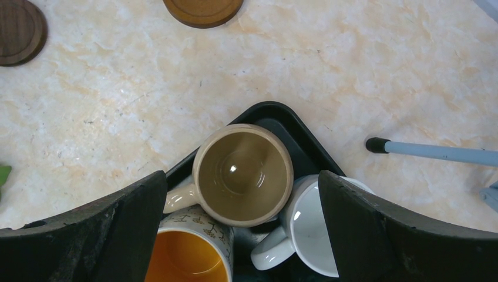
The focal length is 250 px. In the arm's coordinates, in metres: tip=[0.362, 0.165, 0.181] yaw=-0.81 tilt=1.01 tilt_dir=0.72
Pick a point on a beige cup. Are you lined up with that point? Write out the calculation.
Beige cup: pixel (239, 187)
Where the gripper would land if lowered vertically: (237, 177)
Error right in the picture ≈ 0.002 m
Error up in the picture ≈ -0.011 m
Picture right, in the arm's axes = (cos(yaw), sin(yaw)) = (cos(-0.81), sin(-0.81)) = (0.689, -0.724)
Picture up, in the arm's axes = (-sin(yaw), cos(yaw)) = (0.724, 0.689)
Move = error right × picture right + error up × picture up = 0.002 × (0.689, -0.724) + (-0.011) × (0.724, 0.689) = (-0.007, -0.009) m
Target = tip + move = (0.362, 0.165) + (-0.007, -0.009) = (0.355, 0.156) m
Distance to move = √((-0.007)² + (-0.009)²) = 0.011 m
Lined up (within 0.02 m)? 0.011 < 0.02, so yes
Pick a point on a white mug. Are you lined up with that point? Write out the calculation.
White mug: pixel (299, 237)
Where the gripper would land if lowered vertically: (237, 177)
Error right in the picture ≈ 0.054 m
Error up in the picture ≈ -0.053 m
Picture right, in the arm's axes = (cos(yaw), sin(yaw)) = (cos(-0.81), sin(-0.81)) = (0.689, -0.724)
Picture up, in the arm's axes = (-sin(yaw), cos(yaw)) = (0.724, 0.689)
Move = error right × picture right + error up × picture up = 0.054 × (0.689, -0.724) + (-0.053) × (0.724, 0.689) = (-0.001, -0.076) m
Target = tip + move = (0.362, 0.165) + (-0.001, -0.076) = (0.361, 0.089) m
Distance to move = √((-0.001)² + (-0.076)²) = 0.076 m
Lined up (within 0.02 m)? 0.076 ≥ 0.02, so no
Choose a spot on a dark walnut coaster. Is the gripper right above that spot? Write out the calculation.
Dark walnut coaster: pixel (202, 14)
Where the gripper would land if lowered vertically: (237, 177)
Error right in the picture ≈ -0.045 m
Error up in the picture ≈ 0.203 m
Picture right, in the arm's axes = (cos(yaw), sin(yaw)) = (cos(-0.81), sin(-0.81)) = (0.689, -0.724)
Picture up, in the arm's axes = (-sin(yaw), cos(yaw)) = (0.724, 0.689)
Move = error right × picture right + error up × picture up = -0.045 × (0.689, -0.724) + 0.203 × (0.724, 0.689) = (0.116, 0.172) m
Target = tip + move = (0.362, 0.165) + (0.116, 0.172) = (0.478, 0.337) m
Distance to move = √(0.116² + 0.172²) = 0.207 m
Lined up (within 0.02 m)? 0.207 ≥ 0.02, so no
